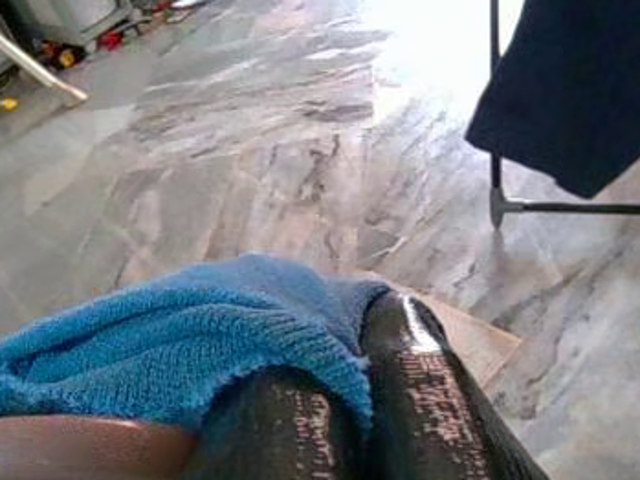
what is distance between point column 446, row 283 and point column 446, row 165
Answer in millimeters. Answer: About 325 mm
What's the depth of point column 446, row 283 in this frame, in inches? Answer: About 48.2 in
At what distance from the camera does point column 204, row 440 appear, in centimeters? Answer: About 6.7 cm
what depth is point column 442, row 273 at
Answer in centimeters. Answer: About 124.5 cm
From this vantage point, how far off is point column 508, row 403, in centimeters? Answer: About 101.8 cm
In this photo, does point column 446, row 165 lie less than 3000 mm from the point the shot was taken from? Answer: Yes
